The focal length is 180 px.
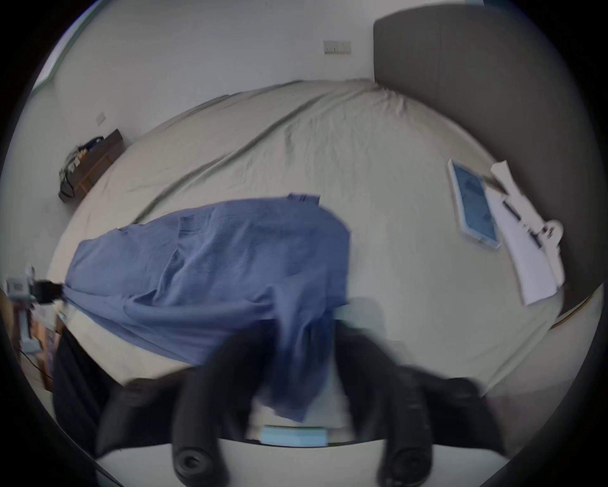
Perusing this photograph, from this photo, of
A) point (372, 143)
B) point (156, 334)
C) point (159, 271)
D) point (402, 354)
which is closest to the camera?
point (402, 354)

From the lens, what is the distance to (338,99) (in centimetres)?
48.7

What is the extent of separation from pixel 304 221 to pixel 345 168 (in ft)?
0.339

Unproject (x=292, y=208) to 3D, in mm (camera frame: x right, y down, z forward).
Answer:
(-16, -48, 240)

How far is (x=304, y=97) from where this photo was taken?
53.7 cm

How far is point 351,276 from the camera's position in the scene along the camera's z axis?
0.165m

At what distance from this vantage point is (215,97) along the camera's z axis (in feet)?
3.015

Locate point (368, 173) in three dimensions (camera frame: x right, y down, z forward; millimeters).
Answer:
(92, -100, 234)

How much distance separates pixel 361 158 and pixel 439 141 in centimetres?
24.7

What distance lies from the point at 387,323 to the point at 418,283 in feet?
0.166

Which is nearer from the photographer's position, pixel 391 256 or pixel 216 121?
pixel 391 256

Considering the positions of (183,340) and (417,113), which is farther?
(417,113)

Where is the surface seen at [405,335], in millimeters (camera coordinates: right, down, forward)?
(87, 78, 126)

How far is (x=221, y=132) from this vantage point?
0.411 m

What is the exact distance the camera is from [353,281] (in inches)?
6.35

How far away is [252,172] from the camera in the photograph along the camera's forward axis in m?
0.262

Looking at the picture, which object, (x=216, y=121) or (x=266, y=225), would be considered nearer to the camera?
(x=266, y=225)

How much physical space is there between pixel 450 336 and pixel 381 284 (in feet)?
0.291

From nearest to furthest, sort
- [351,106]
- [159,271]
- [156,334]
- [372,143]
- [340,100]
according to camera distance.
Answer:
[156,334], [159,271], [372,143], [351,106], [340,100]

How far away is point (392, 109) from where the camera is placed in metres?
0.416

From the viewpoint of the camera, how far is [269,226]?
22.3cm

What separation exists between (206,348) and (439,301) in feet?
0.813

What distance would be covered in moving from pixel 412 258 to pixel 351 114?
418mm
